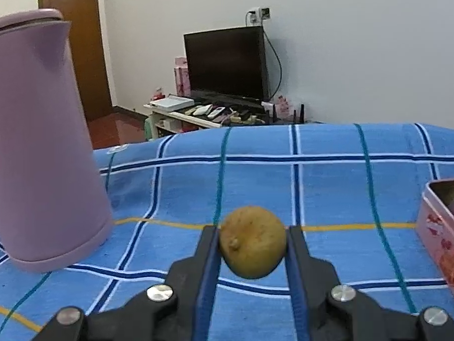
Prompt: In a left-right mirrored copy of the photo, which side of the TV is the tall purple kettle on, right or left?
Response: right

Prompt: Which direction, left or right from the camera's perspective, does the small brown-green fruit at [252, 242] travel if someone pushes it directly toward the tall purple kettle?
Response: left

Prompt: By the rule that equal-sized things look smaller with distance, which of two equal-sized objects at these positions would seem smallest, the TV or the small brown-green fruit at [252, 242]?
Response: the TV

